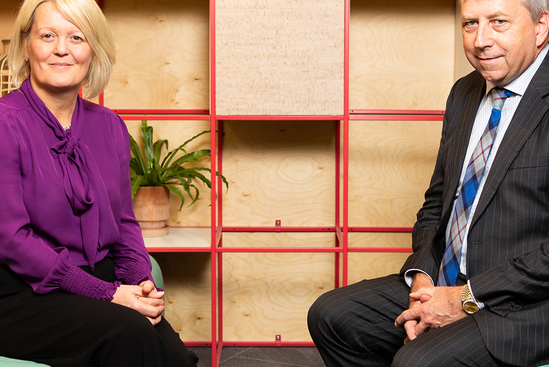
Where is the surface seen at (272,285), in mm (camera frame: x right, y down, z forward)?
(-7, 476, 3142)

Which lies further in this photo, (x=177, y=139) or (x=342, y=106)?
(x=177, y=139)

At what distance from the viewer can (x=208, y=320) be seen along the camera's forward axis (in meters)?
3.15

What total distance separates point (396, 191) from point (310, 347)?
83cm

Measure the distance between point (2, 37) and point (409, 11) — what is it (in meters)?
1.81

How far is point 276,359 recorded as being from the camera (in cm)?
296

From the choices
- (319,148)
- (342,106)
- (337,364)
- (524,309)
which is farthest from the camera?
(319,148)

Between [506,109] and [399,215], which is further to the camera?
[399,215]

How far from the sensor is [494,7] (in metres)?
1.67

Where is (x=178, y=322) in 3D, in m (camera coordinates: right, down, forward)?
(-0.45, 0.65, 3.15)

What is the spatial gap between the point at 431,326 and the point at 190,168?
1.60 metres

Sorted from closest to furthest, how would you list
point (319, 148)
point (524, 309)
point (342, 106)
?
point (524, 309)
point (342, 106)
point (319, 148)

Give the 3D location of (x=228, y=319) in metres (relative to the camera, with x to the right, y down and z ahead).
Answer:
(-0.22, 0.64, 3.15)

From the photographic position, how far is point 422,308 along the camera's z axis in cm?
169

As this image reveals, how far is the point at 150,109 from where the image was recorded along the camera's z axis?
10.0 feet

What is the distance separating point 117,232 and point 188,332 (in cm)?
142

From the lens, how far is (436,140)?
3.05m

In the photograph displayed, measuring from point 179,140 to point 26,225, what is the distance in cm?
144

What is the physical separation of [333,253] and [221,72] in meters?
1.06

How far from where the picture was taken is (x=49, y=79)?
176 centimetres

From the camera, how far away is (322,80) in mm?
2554

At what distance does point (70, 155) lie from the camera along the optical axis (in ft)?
5.75

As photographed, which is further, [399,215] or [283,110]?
[399,215]
